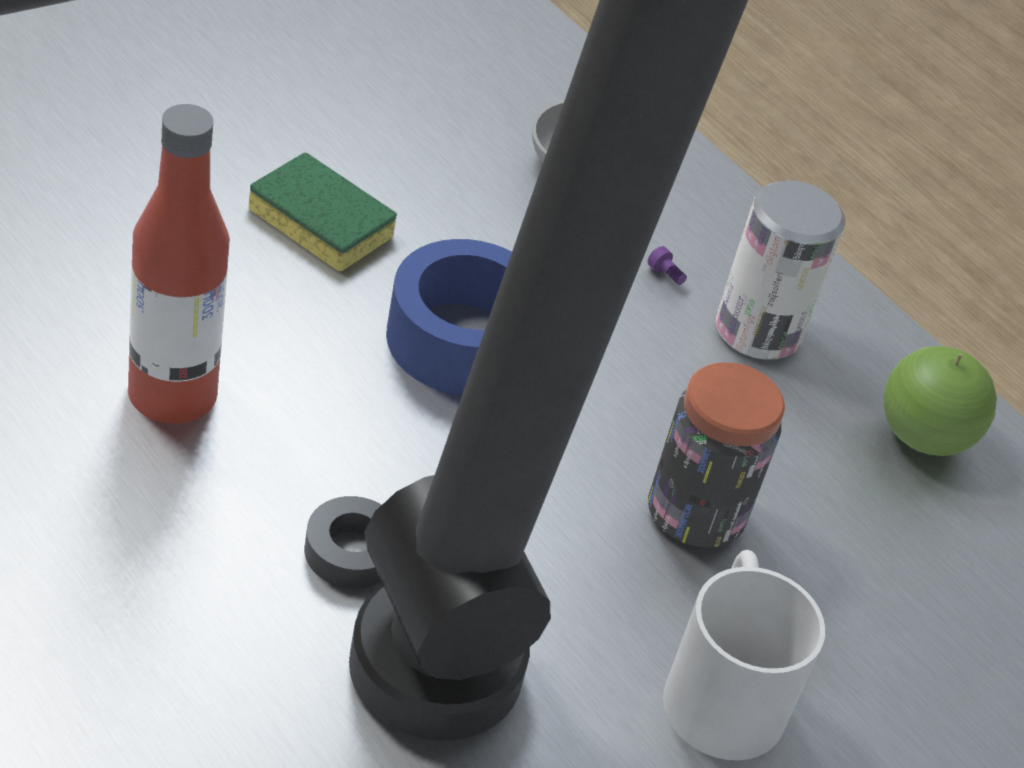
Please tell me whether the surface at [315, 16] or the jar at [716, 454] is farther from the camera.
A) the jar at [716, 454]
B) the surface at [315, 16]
B
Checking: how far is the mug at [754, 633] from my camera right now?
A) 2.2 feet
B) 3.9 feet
B
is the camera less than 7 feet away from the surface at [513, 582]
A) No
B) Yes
B
